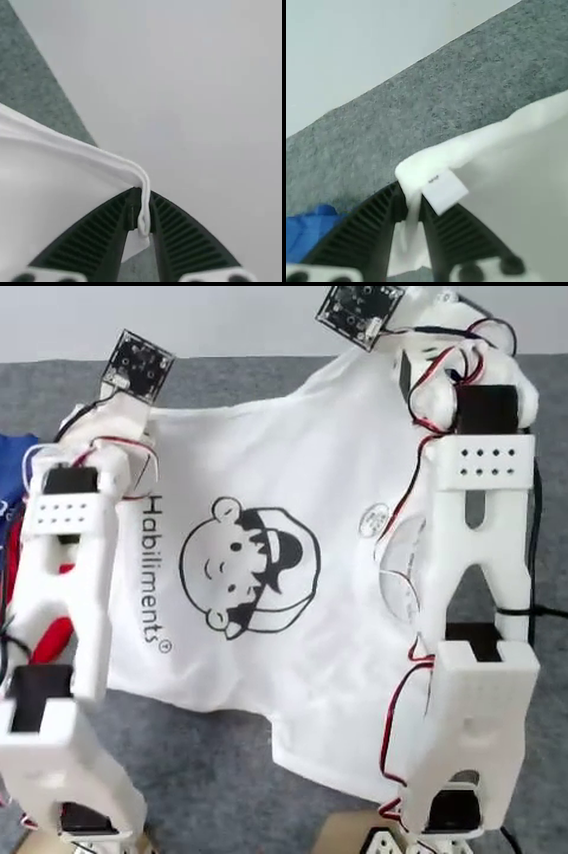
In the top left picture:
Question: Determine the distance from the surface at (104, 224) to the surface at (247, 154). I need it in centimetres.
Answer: 25.9 cm

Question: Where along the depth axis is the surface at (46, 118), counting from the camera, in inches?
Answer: 13.0 in

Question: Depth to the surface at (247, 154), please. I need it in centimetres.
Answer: 31.6 cm

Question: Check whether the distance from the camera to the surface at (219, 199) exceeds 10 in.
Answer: yep

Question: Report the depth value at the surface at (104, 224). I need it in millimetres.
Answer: 100 mm

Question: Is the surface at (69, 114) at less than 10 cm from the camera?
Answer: nope

